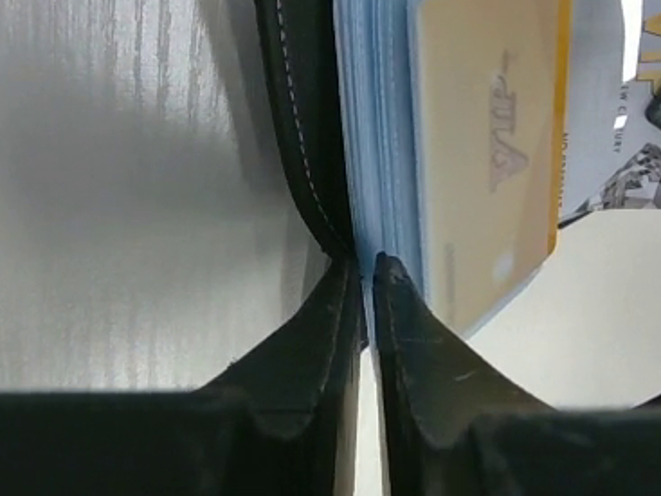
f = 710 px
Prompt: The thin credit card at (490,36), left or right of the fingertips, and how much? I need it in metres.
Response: right 0.024 m

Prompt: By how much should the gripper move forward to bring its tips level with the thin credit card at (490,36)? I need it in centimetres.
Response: about 3.1 cm

